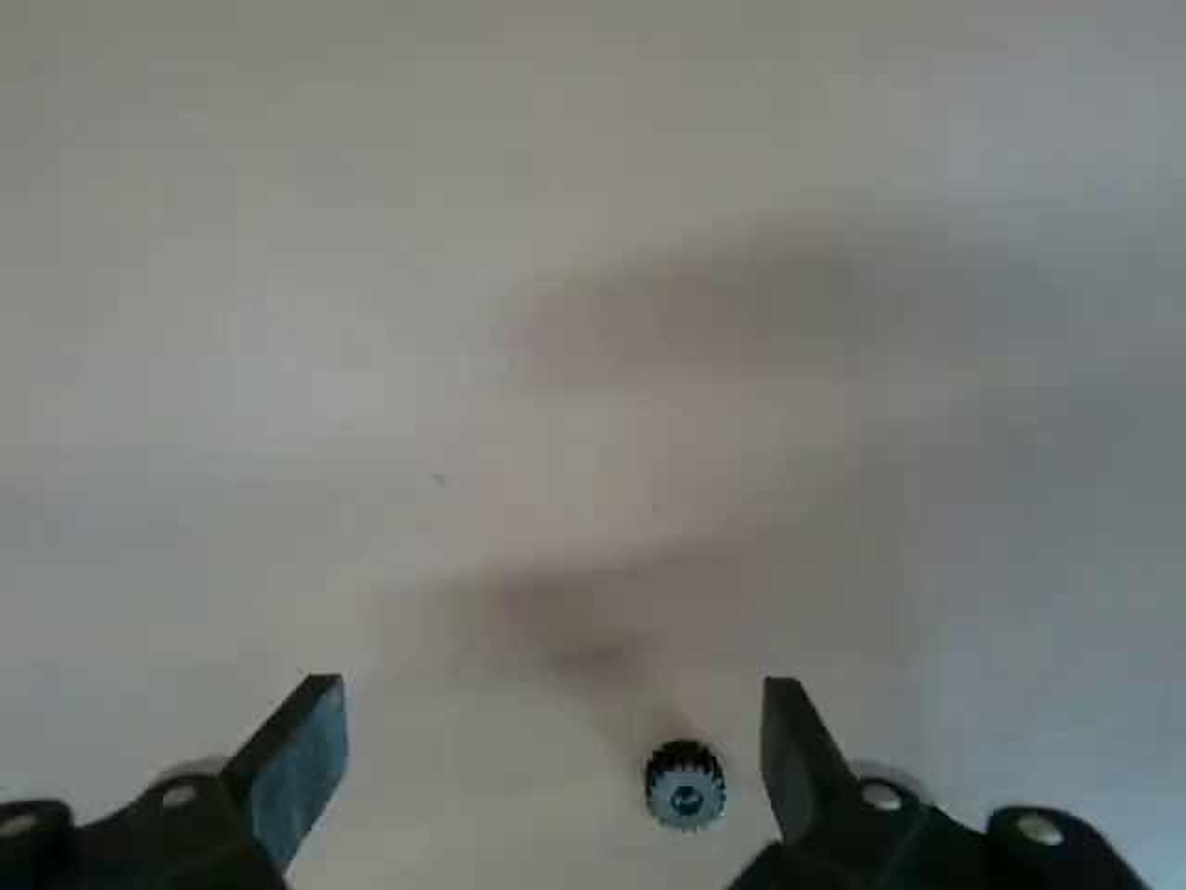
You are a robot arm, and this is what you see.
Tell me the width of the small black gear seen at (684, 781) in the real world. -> 0.8 inches
